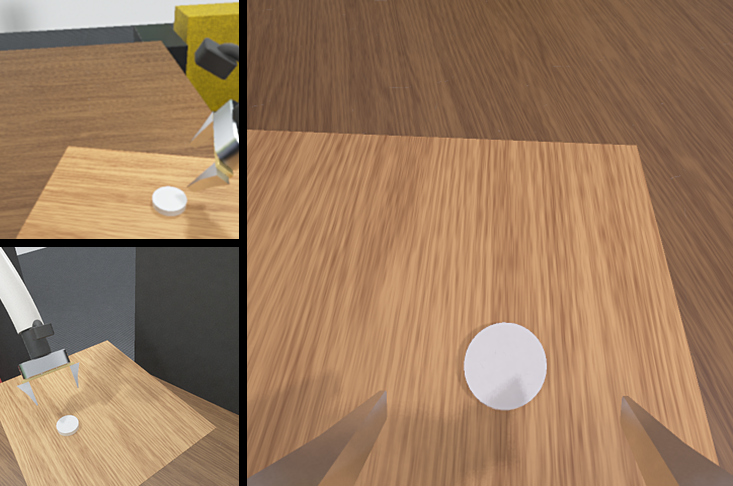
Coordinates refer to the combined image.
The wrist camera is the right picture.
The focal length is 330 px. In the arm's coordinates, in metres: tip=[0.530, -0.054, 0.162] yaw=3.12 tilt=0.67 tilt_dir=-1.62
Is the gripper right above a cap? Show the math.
Cap: pixel (505, 366)
Spot straight below the gripper: (501, 414)
Offset right in the picture ~ 0.001 m
Offset up in the picture ~ 0.026 m
Picture right, in the arm's axes = (cos(yaw), sin(yaw)) = (cos(3.12), sin(3.12)) = (-1.000, 0.022)
Picture up, in the arm's axes = (-sin(yaw), cos(yaw)) = (-0.022, -1.000)
Move = offset right * picture right + offset up * picture up = 0.001 * (-1.000, 0.022) + 0.026 * (-0.022, -1.000) = (-0.002, -0.026) m
New position = tip + move = (0.530, -0.054) + (-0.002, -0.026) = (0.528, -0.080) m
Length of the move = sqrt((-0.002)**2 + (-0.026)**2) = 0.026 m
Lined up (within 0.02 m)? 0.026 >= 0.02, so no
